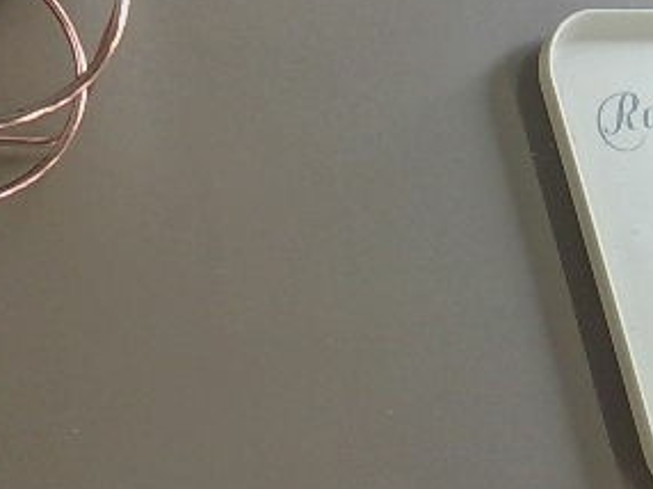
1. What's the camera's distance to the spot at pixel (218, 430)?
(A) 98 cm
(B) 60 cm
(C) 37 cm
(C) 37 cm
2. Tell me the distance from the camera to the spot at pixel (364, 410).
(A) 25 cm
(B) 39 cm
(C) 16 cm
(B) 39 cm
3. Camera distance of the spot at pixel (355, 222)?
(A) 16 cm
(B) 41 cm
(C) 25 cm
(B) 41 cm
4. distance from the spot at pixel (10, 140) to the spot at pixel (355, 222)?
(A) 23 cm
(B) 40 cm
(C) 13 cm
(C) 13 cm
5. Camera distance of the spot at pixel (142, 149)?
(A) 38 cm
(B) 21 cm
(A) 38 cm
